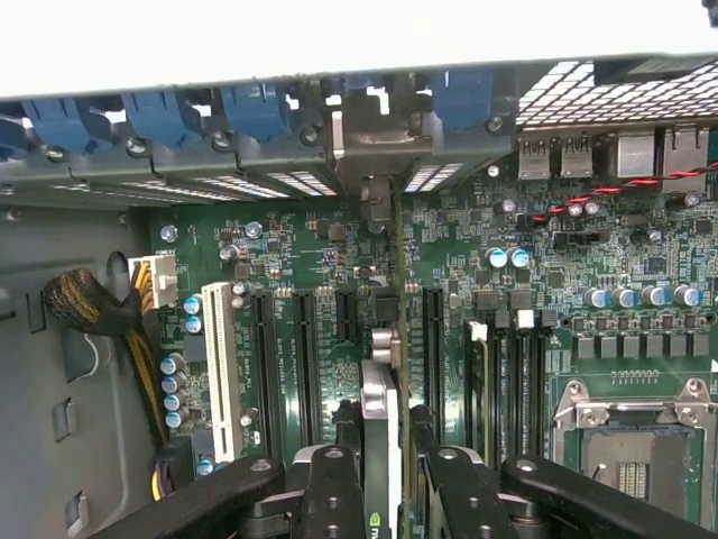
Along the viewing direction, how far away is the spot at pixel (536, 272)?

208 millimetres

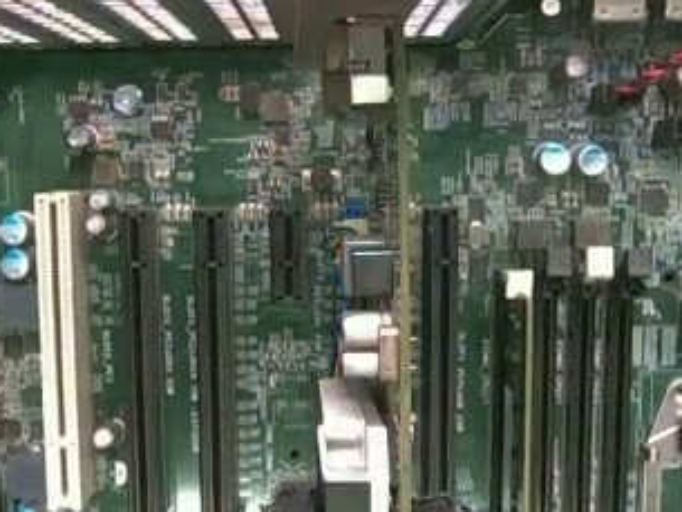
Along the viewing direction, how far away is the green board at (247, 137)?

240 millimetres

